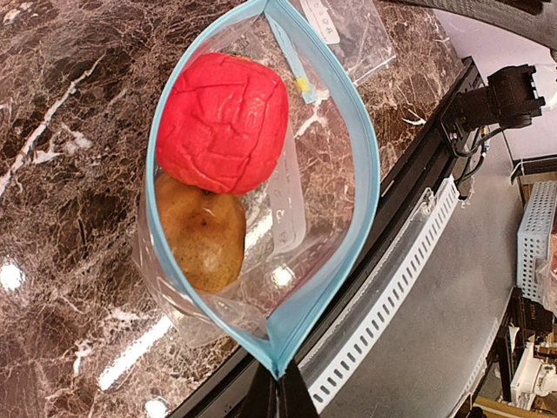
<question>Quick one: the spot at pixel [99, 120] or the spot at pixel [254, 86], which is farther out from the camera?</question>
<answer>spot at pixel [99, 120]</answer>
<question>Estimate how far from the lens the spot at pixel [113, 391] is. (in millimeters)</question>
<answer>171</answer>
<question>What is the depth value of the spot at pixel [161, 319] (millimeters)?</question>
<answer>194</answer>
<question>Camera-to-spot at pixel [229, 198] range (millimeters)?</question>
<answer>153</answer>
